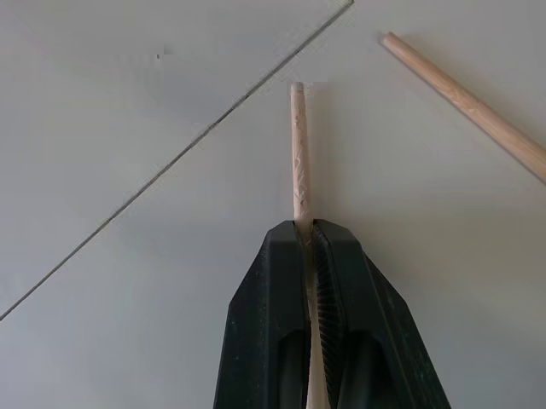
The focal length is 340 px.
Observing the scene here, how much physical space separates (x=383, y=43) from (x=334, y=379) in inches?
4.15

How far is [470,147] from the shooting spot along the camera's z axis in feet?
0.343

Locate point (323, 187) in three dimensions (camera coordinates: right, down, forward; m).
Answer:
(0.016, -0.006, 0.106)

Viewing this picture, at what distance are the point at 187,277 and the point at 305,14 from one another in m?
0.102

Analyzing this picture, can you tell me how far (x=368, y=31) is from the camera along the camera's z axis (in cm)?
11.6

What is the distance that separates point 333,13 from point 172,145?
74 mm

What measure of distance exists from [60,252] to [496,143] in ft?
0.499

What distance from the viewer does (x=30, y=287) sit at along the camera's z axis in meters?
0.122

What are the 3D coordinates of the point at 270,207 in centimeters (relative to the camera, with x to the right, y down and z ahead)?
(-0.1, 0.1, 10.7)

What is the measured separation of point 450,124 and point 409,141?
0.014 metres

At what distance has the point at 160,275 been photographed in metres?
0.112

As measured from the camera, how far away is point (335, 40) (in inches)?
4.61

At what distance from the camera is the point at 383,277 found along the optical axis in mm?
71

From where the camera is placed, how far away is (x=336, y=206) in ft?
0.341

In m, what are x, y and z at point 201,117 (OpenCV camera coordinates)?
(-0.025, -0.031, 0.120)

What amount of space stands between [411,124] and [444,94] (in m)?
0.015

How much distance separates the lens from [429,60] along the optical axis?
111mm

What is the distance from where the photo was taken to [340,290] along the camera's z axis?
0.066 metres
